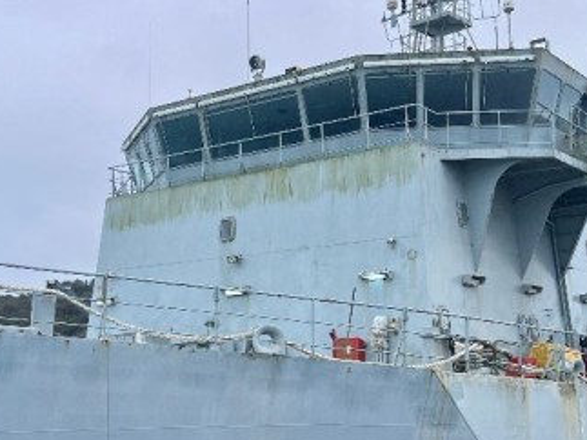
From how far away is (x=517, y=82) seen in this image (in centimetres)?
1337

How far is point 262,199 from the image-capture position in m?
13.2

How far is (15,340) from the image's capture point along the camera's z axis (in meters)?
7.35

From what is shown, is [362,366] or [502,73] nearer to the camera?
[362,366]

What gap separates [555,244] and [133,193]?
6716mm

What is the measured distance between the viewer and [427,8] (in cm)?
1649

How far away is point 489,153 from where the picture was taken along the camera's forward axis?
1246cm

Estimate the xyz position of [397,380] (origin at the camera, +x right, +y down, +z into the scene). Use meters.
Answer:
(1.05, 1.64, 9.51)

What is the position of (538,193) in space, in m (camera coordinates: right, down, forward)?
(3.55, -0.37, 13.92)

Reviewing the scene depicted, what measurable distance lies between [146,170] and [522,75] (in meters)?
6.05

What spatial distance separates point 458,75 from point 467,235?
7.23 feet

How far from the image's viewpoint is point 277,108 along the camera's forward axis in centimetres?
1374

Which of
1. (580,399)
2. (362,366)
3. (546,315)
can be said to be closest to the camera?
(362,366)

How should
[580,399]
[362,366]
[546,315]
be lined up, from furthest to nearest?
[546,315] → [580,399] → [362,366]

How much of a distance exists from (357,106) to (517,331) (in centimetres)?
387

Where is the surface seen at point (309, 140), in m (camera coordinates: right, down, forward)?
(0.22, -1.11, 13.51)

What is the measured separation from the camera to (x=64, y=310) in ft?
72.8

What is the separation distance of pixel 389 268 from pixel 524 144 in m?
2.75

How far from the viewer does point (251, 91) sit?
13.7 metres

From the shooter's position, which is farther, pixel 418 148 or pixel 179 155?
pixel 179 155

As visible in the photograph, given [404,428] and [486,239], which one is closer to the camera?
[404,428]

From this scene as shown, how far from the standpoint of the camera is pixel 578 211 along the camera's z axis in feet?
49.0

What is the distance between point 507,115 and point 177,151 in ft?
16.4
